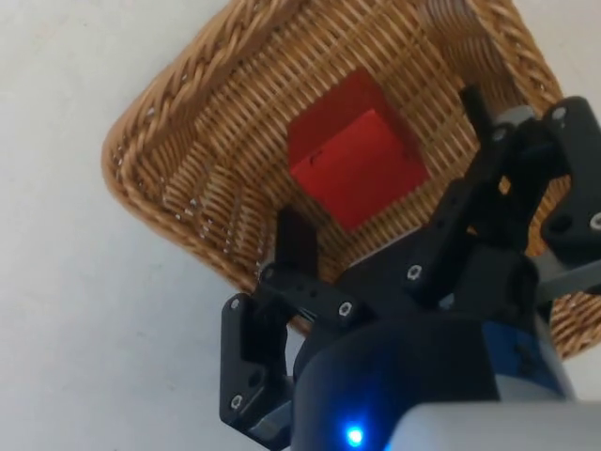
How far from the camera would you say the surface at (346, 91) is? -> It's 28.3 centimetres away.
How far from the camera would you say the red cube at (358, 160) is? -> It's 26.4 centimetres away.
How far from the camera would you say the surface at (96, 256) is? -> It's 38.7 centimetres away.
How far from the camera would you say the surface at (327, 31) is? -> It's 28.5 centimetres away.
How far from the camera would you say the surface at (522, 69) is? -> It's 25.0 centimetres away.
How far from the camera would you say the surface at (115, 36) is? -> It's 29.4 centimetres away.
